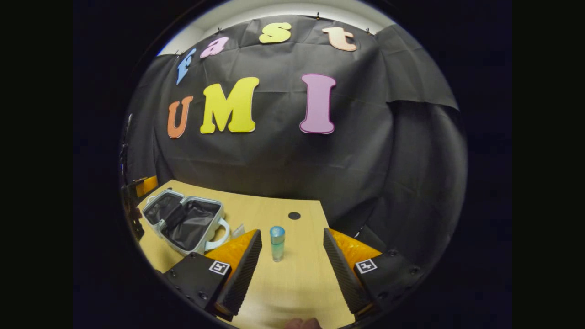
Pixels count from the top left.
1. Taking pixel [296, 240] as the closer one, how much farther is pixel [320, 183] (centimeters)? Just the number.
27
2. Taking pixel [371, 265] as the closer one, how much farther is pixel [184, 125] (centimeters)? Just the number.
59
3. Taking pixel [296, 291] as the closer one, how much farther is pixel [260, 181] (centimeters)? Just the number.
50
